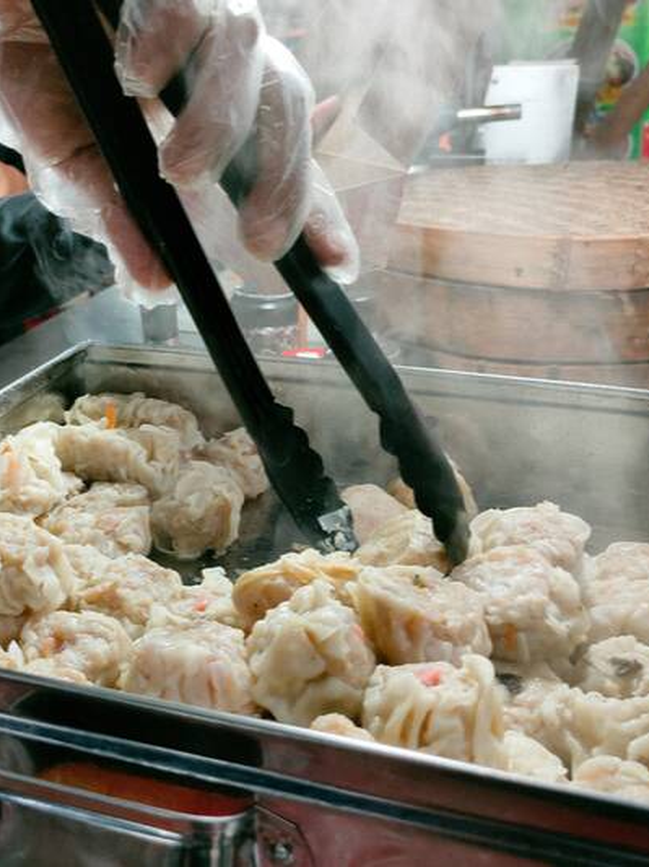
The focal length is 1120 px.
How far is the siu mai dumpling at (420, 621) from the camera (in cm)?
43.0
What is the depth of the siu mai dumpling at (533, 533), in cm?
49.7
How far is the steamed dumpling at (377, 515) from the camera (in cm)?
55.1
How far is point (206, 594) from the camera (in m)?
0.496
